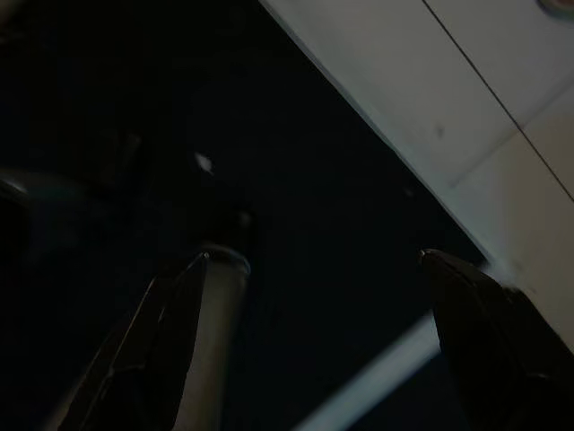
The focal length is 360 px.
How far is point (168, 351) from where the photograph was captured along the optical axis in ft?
0.25

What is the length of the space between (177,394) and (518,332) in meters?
0.07

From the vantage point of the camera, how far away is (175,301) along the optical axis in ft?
0.26

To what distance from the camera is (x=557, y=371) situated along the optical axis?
0.06 metres

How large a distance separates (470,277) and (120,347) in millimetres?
77

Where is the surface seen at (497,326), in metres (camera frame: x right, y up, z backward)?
(0.041, -0.023, -0.071)

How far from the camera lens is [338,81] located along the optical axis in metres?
0.59

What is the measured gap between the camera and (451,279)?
0.296 ft

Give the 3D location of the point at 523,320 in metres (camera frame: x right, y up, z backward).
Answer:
(0.047, -0.022, -0.073)

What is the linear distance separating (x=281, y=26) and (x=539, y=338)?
0.61m

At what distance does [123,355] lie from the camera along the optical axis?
67 mm

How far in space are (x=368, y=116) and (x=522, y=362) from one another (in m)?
0.57

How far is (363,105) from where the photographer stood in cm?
58.5

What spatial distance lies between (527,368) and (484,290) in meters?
0.02

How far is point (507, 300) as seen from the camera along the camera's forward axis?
77 millimetres

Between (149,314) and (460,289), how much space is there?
0.07 m

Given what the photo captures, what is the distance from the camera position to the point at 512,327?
0.231 ft

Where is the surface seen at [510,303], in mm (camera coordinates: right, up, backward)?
(47, -19, -76)
